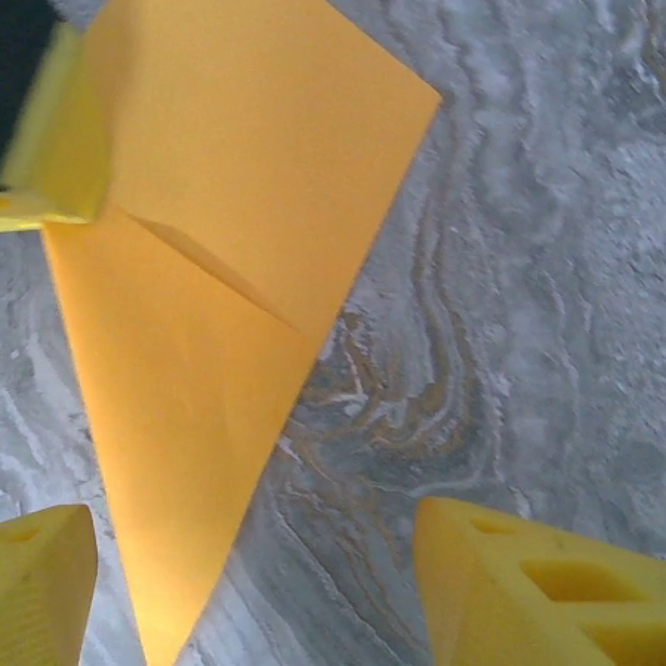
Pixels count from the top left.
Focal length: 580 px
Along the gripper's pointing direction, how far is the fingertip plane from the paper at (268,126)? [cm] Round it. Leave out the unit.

12

